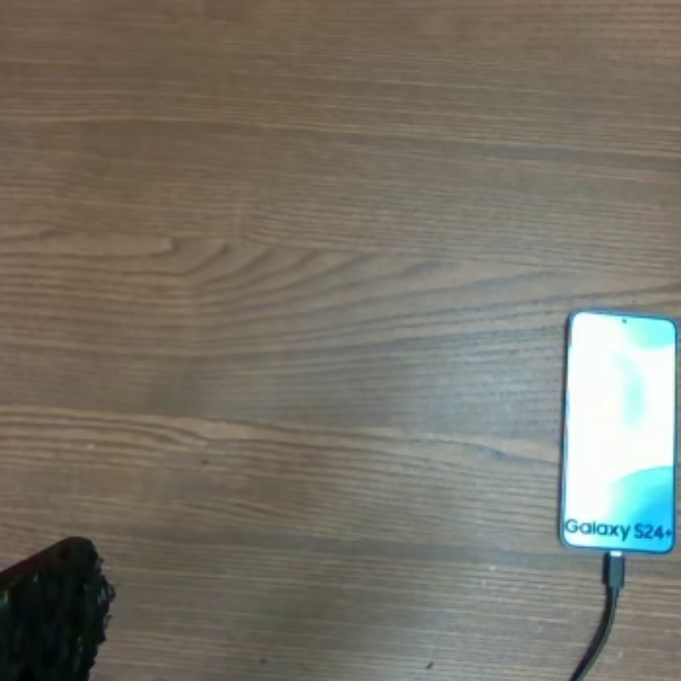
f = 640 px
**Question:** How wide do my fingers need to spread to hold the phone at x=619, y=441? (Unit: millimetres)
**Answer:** 75

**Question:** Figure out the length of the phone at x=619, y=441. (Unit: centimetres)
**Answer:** 15.5

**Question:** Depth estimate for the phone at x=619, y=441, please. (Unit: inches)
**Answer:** 16.6

